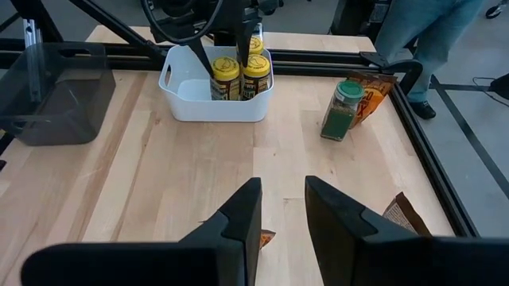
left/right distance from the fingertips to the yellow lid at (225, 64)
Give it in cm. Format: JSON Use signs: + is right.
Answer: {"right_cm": -6.0}
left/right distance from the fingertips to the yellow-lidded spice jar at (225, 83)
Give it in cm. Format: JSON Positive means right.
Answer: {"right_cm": -6.0}
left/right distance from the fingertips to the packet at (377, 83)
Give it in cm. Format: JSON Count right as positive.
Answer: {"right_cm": 19.1}
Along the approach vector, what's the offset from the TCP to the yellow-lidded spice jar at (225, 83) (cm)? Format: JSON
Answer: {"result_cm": 33.1}
